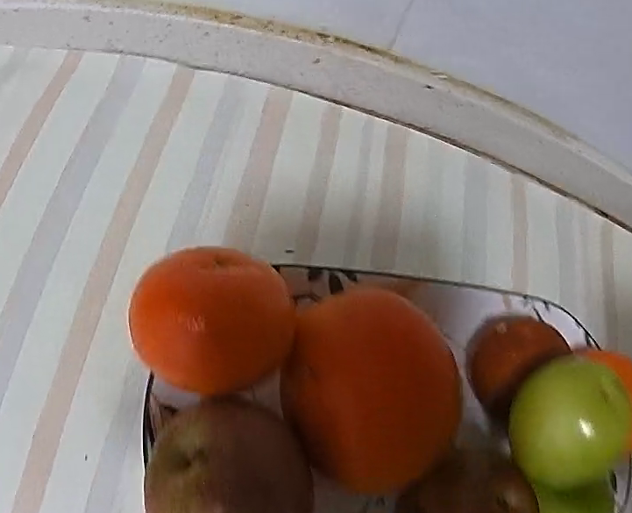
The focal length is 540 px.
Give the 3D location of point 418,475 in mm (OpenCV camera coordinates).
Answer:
(45, 87, 206)

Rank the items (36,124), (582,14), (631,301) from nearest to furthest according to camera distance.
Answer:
1. (582,14)
2. (36,124)
3. (631,301)

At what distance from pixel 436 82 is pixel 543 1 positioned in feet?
0.31

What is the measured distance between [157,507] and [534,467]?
15.5 centimetres

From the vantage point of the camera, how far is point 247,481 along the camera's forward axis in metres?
0.17

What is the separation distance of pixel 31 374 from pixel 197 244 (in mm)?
112

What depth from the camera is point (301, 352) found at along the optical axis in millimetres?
206

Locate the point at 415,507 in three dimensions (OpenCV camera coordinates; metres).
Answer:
(0.046, 0.102, 0.208)

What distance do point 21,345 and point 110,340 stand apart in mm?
47

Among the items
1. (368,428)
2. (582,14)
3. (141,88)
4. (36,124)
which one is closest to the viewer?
(368,428)

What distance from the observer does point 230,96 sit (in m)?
0.34

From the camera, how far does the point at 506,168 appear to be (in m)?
0.38

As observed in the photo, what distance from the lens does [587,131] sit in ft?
1.14

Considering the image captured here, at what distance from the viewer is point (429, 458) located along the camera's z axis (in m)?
0.20

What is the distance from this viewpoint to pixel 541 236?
0.36 metres

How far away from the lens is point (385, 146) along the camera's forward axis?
1.167 ft

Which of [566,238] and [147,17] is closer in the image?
[147,17]

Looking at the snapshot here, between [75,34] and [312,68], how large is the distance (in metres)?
0.16

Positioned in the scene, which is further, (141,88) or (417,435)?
(141,88)

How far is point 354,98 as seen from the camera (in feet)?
1.18

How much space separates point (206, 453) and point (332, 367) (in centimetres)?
5.8

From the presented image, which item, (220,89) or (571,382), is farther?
(220,89)

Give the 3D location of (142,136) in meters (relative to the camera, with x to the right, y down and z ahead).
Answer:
(-0.101, -0.077, 0.314)
